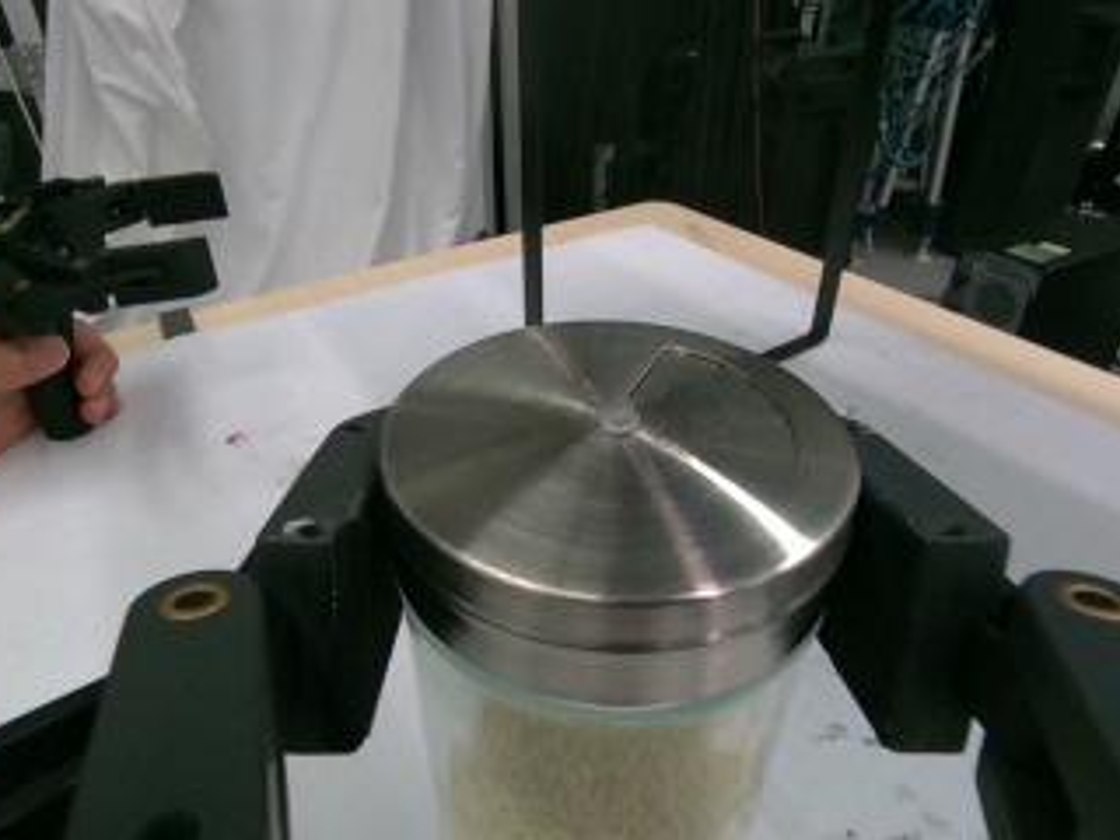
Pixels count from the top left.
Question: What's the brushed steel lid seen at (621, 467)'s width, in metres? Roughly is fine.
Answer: Around 0.05 m

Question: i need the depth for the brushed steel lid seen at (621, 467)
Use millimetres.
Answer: Around 81 mm

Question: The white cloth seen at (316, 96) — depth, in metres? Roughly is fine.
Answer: Around 1.56 m

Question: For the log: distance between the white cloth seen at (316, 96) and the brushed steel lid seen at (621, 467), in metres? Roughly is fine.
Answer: Around 1.68 m

